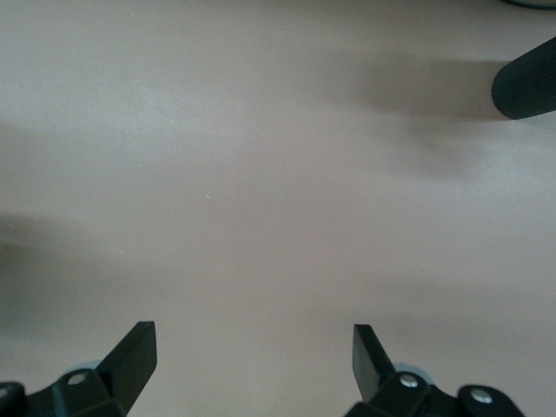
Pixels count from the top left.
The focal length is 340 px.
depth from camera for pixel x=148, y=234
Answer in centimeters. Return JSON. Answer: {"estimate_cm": 60.0}
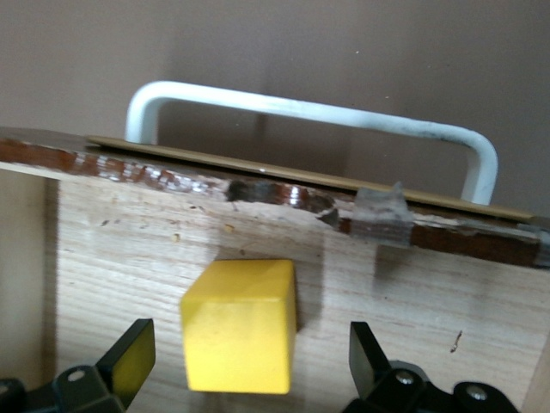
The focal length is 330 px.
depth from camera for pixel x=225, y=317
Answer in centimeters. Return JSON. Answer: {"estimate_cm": 14.9}
